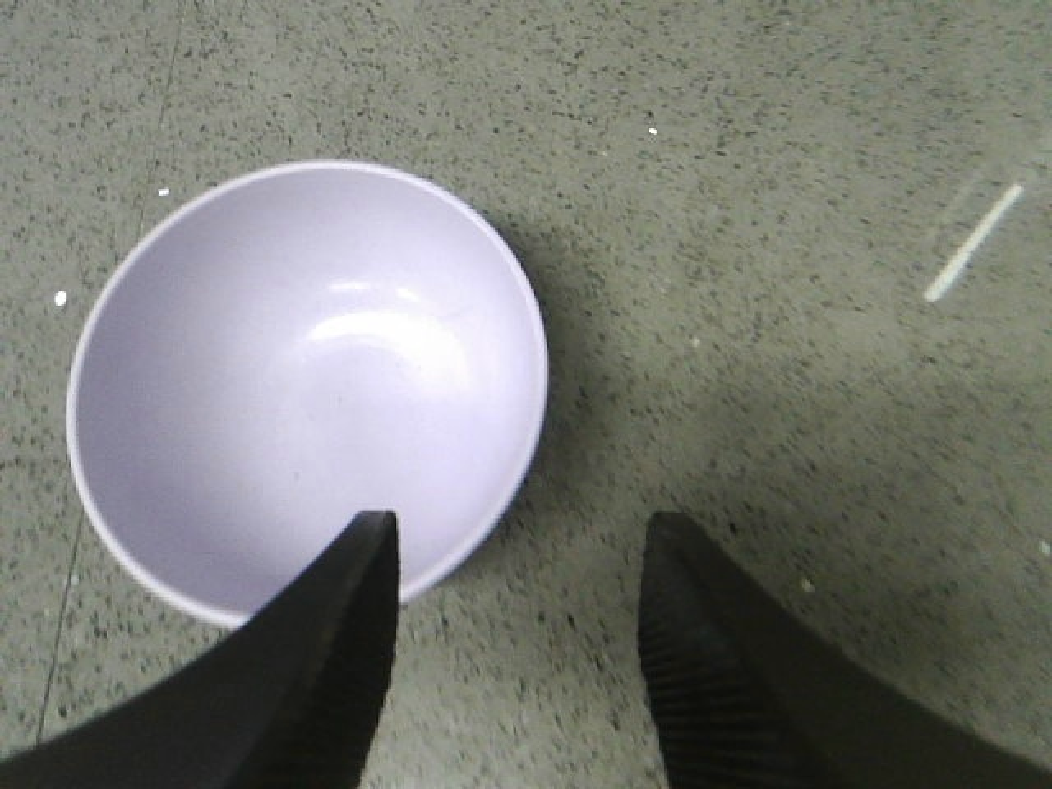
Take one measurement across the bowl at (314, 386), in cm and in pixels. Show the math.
Physical span ≈ 13.3 cm
Edges: (68, 423), (546, 352)
Apparent span = √((546 - 68)² + (423 - 352)²) = 483 px
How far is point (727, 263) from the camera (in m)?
0.296
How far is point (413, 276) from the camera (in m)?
0.270
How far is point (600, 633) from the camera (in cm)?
25.5
